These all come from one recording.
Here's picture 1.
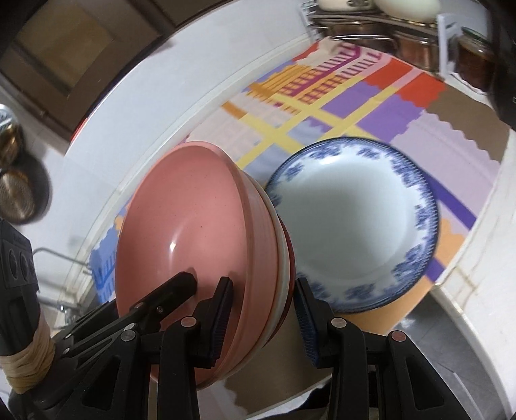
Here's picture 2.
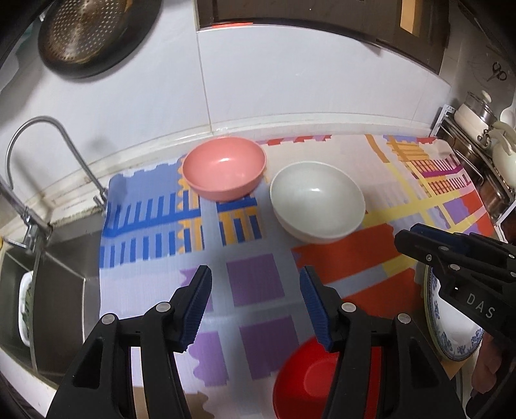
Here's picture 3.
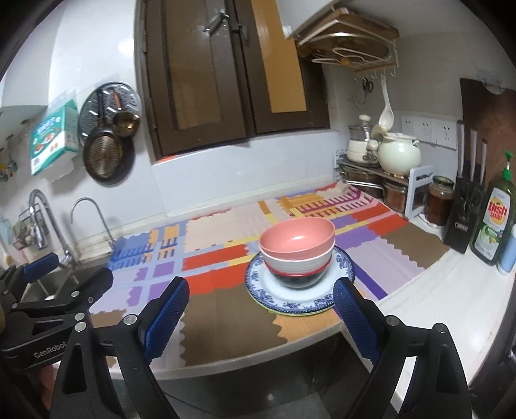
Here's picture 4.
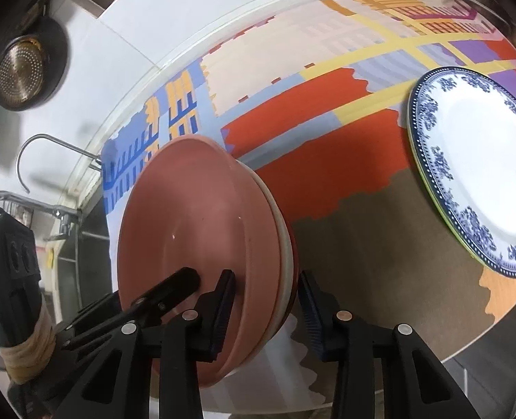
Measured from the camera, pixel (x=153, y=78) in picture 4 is 33.7 centimetres away.
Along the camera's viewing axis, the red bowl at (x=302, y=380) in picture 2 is 16.0 centimetres out.
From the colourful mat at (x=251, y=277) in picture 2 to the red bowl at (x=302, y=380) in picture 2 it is 14.3 centimetres.
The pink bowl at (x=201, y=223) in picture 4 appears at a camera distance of 14.6 centimetres.
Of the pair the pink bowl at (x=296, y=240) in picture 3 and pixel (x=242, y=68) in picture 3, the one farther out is pixel (x=242, y=68) in picture 3.
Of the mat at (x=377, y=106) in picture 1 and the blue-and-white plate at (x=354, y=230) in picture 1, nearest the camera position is the blue-and-white plate.
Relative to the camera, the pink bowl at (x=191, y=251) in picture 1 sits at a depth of 14.6 centimetres.
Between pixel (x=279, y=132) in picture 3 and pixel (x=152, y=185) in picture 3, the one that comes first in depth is pixel (x=152, y=185) in picture 3.
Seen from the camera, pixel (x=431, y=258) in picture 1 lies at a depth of 14.5 centimetres.
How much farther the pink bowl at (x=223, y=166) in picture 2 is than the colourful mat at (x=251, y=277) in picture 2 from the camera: 8.9 centimetres.
